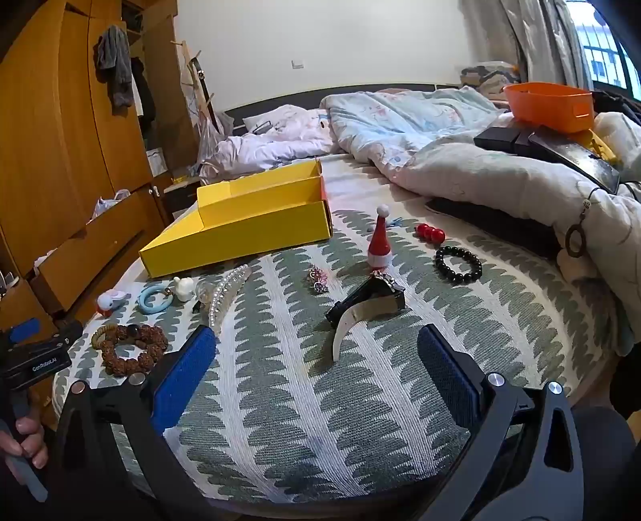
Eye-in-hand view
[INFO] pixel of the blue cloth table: not visible
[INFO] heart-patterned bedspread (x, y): no heart-patterned bedspread in view
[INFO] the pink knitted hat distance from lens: not in the image
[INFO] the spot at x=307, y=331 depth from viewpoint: 23.2 cm
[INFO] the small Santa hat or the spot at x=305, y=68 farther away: the spot at x=305, y=68
